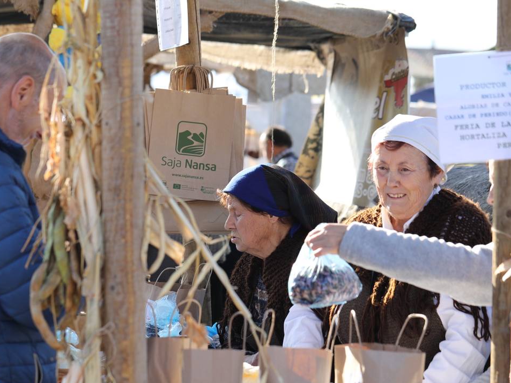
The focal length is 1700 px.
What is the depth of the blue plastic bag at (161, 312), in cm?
391.8
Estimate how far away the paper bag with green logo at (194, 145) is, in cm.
412.3
